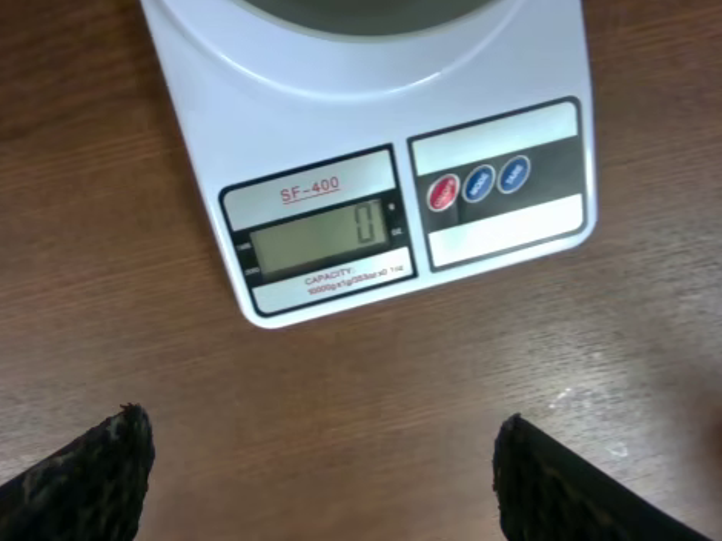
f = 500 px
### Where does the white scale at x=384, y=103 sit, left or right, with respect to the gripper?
right

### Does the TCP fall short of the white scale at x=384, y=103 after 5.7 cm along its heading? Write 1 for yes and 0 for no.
1

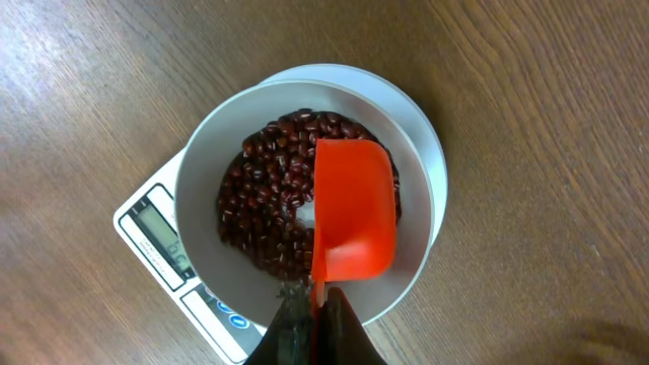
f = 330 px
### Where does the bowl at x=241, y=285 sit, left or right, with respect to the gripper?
left

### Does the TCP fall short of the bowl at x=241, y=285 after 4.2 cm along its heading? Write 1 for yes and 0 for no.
1

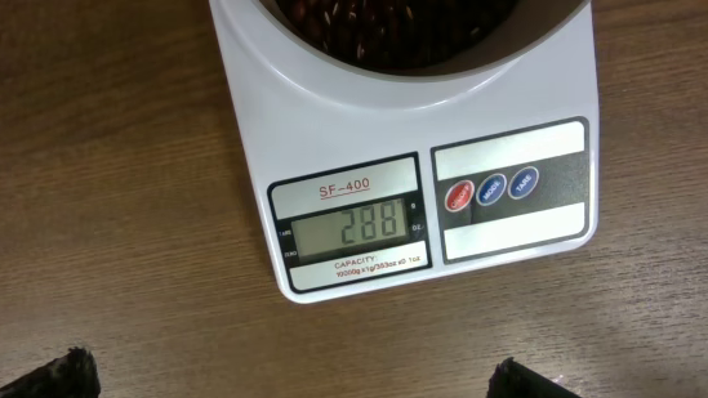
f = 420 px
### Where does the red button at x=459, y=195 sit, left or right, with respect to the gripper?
right

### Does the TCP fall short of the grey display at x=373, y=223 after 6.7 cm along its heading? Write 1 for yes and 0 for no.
1

